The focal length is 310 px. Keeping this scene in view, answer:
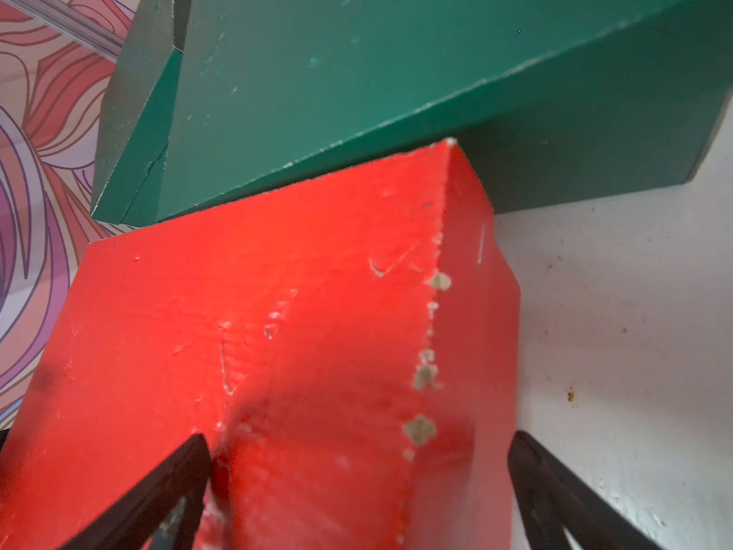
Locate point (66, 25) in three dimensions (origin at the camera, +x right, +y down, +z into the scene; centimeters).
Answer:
(-56.5, -43.9, 57.1)

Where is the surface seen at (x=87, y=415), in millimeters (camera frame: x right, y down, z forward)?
(-156, 73, 170)

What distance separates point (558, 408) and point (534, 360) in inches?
0.96

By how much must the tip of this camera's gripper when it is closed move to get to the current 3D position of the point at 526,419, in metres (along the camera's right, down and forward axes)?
(0.091, 0.025, 0.079)

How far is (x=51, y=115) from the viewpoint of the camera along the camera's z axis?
0.55 meters

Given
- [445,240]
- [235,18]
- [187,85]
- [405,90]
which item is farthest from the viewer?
[187,85]

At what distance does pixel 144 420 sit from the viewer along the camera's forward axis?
131 mm

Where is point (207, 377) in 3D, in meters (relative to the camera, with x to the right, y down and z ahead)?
(-0.059, 0.035, 0.113)

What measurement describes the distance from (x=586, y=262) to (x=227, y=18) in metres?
0.29

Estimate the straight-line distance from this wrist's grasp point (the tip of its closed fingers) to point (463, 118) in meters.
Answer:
0.11

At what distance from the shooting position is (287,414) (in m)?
0.09

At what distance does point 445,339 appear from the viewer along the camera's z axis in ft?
0.25

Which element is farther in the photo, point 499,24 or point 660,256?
point 660,256

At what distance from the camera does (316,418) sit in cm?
8.0

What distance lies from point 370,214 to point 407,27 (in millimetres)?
74

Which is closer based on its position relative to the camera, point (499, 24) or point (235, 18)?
point (499, 24)

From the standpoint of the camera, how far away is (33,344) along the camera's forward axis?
511 mm

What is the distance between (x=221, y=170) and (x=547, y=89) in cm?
17.9

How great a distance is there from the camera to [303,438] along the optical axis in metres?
0.08

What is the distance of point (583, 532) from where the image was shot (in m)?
0.07

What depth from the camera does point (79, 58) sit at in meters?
0.59

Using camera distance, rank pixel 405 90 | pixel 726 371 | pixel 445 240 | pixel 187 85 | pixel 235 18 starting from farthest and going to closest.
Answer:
pixel 187 85
pixel 235 18
pixel 726 371
pixel 405 90
pixel 445 240

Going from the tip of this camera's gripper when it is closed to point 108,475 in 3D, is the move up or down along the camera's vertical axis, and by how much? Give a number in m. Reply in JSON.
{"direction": "down", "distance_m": 0.033}

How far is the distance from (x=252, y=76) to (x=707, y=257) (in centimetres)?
25.1

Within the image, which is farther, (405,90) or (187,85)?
(187,85)

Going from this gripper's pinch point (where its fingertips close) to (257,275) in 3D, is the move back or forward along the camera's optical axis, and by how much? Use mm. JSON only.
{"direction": "forward", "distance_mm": 18}

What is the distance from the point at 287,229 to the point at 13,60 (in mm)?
775
